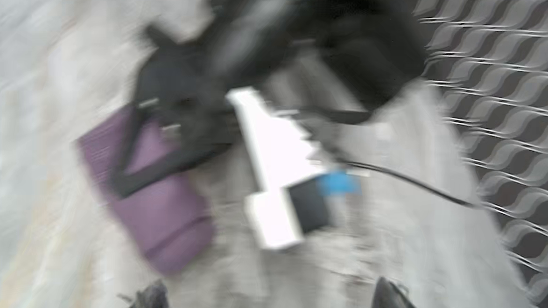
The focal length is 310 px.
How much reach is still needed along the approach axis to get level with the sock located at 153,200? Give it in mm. 95 millimetres
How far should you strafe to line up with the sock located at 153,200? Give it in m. Left: 0.071 metres
